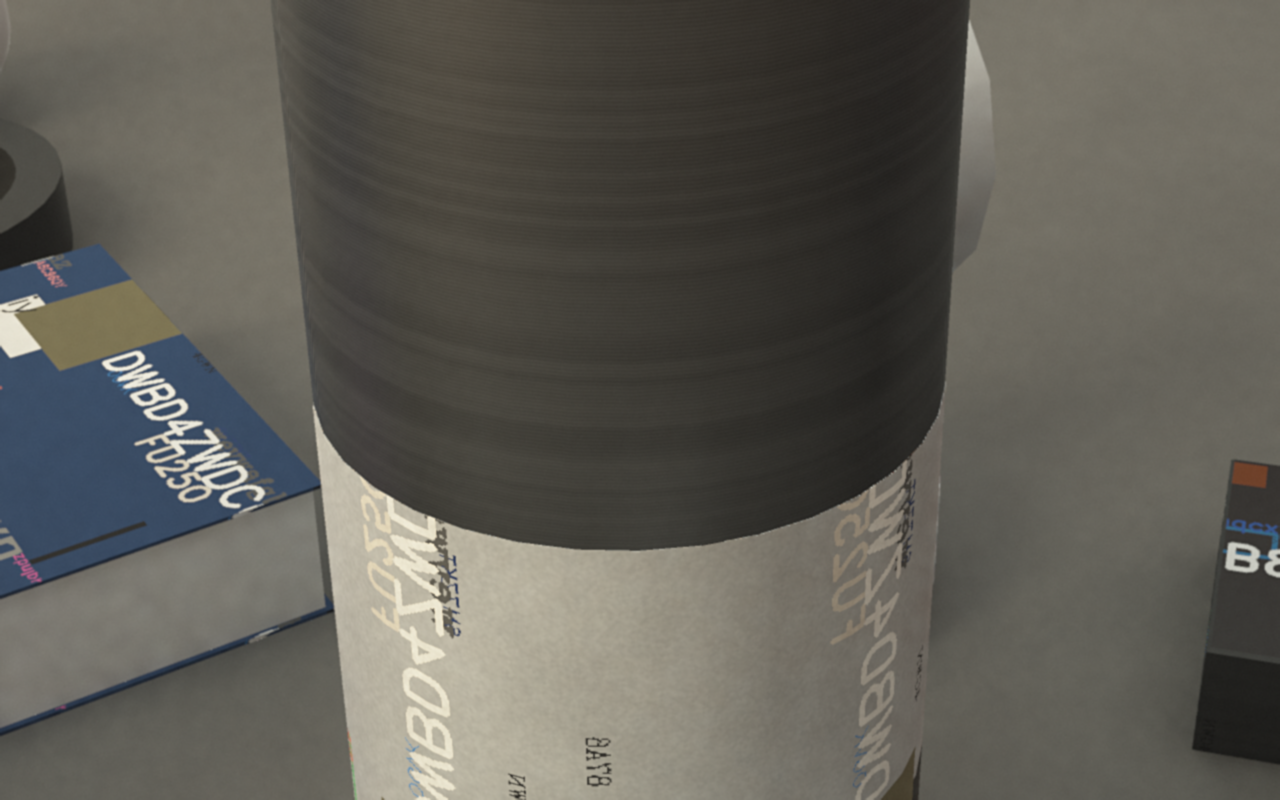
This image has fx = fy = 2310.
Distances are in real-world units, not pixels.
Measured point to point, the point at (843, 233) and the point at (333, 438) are 7.7 cm apart.
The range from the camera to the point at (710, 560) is 28.8 cm.
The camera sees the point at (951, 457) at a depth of 58.1 cm.
